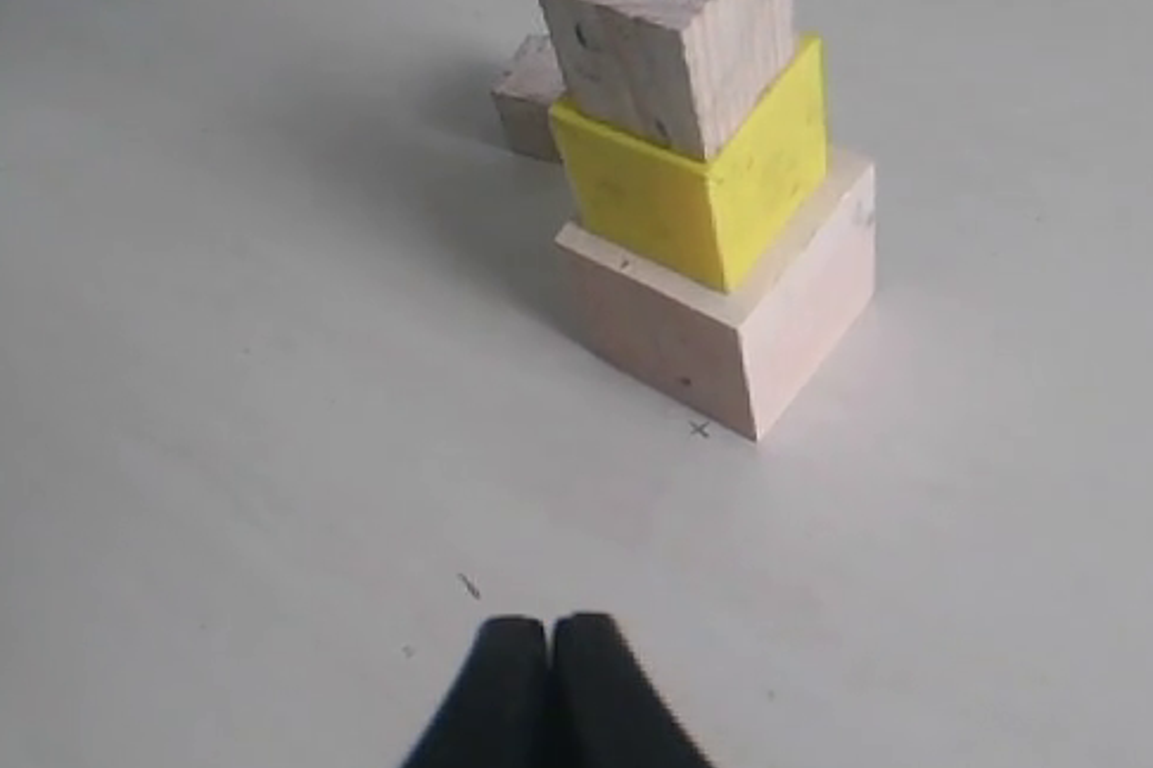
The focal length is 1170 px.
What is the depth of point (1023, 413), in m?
0.424
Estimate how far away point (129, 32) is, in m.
0.677
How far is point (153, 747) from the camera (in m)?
0.439
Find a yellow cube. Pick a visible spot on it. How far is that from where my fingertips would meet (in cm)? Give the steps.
Where the fingertips would meet: at (549, 708), depth ≈ 12.0 cm
Yellow cube: at (705, 221), depth ≈ 35.7 cm
Forward = object depth - fingertip depth = 35.7 - 12.0 = 23.7 cm
Right of the fingertips ≈ 5.1 cm
Down from the fingertips ≈ -8.2 cm
Straight-line distance = √(forward² + right² + down²) = √(23.7² + 5.1² + (-8.2)²) = 25.6 cm
